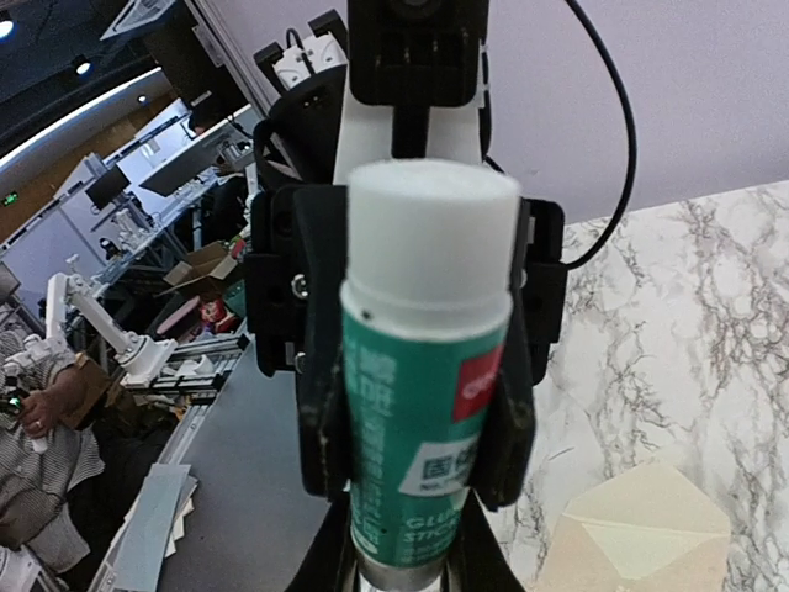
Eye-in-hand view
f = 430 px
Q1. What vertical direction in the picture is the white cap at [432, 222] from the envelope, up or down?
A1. Up.

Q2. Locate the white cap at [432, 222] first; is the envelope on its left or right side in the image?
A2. Right.

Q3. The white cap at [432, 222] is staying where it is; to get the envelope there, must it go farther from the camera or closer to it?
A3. Closer.

